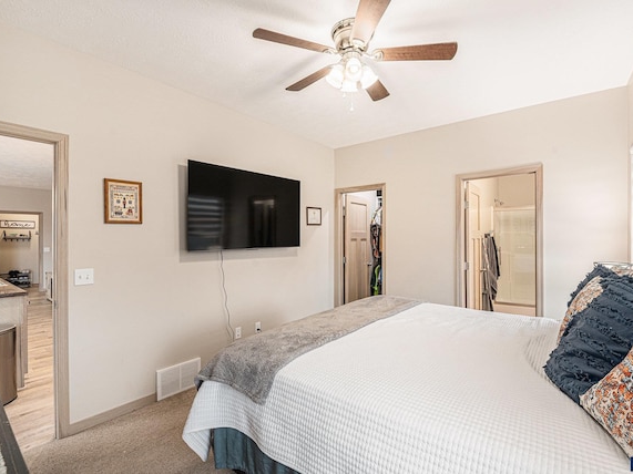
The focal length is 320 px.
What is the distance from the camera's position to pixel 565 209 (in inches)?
110

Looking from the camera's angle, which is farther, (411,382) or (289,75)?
(289,75)

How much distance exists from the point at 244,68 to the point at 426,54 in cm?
134

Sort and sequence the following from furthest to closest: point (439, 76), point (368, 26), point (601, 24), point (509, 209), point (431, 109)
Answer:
point (509, 209)
point (431, 109)
point (439, 76)
point (601, 24)
point (368, 26)

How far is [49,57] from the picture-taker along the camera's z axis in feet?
6.90

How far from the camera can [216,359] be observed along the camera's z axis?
65.1 inches

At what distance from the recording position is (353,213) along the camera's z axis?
465 cm

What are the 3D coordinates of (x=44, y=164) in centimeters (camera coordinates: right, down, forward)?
(-421, -113, 504)

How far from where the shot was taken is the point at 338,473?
115 cm

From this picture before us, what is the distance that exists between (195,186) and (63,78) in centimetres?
108

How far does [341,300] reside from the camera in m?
4.38

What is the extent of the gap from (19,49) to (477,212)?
449 centimetres

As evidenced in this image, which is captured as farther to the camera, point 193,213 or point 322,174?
point 322,174

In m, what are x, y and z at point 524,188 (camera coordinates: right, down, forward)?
(3.55, -0.82, 5.29)

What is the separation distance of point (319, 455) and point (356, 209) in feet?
12.4

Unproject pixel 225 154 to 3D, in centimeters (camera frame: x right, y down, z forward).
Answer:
(-89, -81, 313)

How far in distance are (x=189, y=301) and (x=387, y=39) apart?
2.56 m

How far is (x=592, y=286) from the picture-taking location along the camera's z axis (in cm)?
150

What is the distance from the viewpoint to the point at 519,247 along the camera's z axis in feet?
17.2

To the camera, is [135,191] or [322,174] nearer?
[135,191]

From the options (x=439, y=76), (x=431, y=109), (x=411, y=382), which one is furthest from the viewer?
(x=431, y=109)

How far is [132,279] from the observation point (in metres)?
2.48

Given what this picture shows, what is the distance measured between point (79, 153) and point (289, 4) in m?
1.71
